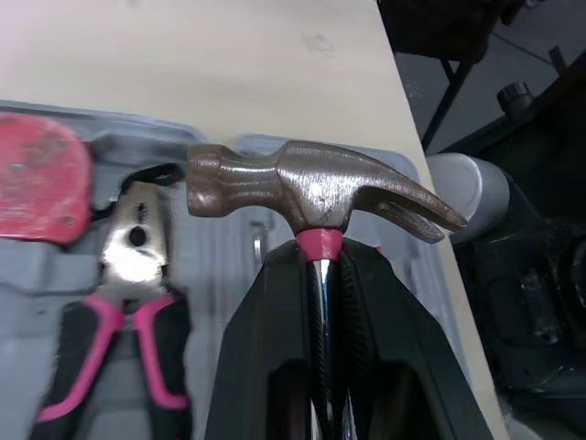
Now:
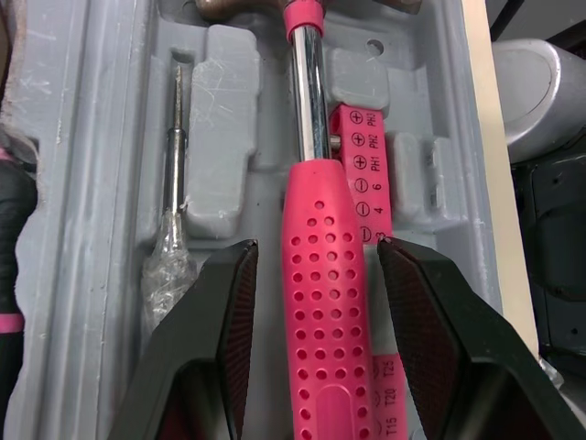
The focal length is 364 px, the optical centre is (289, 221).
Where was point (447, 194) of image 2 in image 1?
[423, 292]
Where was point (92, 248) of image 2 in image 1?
hidden
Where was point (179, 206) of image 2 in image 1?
hidden
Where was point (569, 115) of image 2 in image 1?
[494, 207]
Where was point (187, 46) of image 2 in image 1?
[260, 220]
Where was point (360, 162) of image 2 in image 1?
hidden
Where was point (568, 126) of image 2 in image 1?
[494, 215]
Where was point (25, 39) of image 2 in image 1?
[175, 231]
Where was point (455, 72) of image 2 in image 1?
hidden
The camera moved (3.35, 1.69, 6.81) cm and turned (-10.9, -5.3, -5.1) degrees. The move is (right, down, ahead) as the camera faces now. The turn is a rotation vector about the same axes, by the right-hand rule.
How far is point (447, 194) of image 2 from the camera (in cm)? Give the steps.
Match in image 1: (423, 292)
Lens distortion: small
Without the rotation = (423, 292) rotated by (10.9, 5.3, 5.1) degrees = (455, 237)
Parallax in y = 237 - 194 = 43 px
Pixels from centre = 237 - 221 = 16 px
Depth = (focal length * move down - pixels from centre * move ahead) / parallax = (364 * 1.69 - 16 * 6.81) / 43 = (615.16 - 108.96) / 43 = 506.2 / 43 = 11.8 cm
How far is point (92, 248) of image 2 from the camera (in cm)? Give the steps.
Match in image 1: hidden, so can't triangulate
Depth by eye ≈ 8.7 cm
